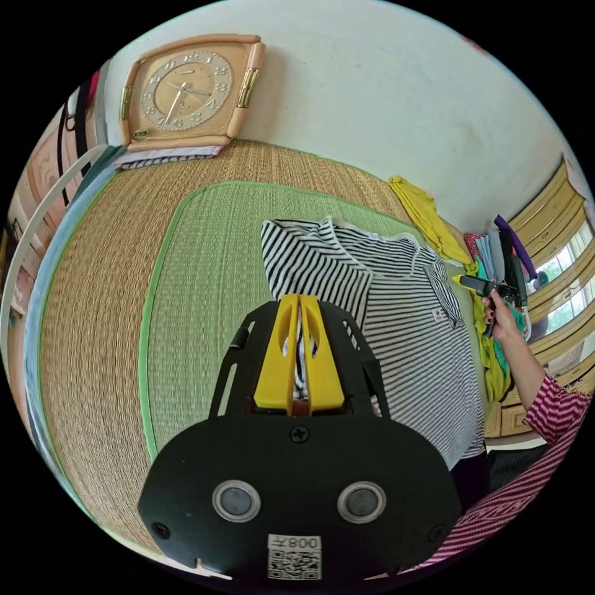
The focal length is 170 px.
Going by depth from the camera, is the spot at (201, 323) the nearer one relative to the spot at (395, 263)? Answer: yes
How do the spot at (204, 201) and the spot at (392, 235) compare, which is closer to the camera? Answer: the spot at (204, 201)
how far is it the spot at (179, 192) to the spot at (392, 235) Answer: 26 in
In this photo, does the spot at (237, 293) lie less than 6 in from the point the shot was taken from? Answer: no
If I'm looking through this camera, how far away is the spot at (179, 192)? Answer: 12 in
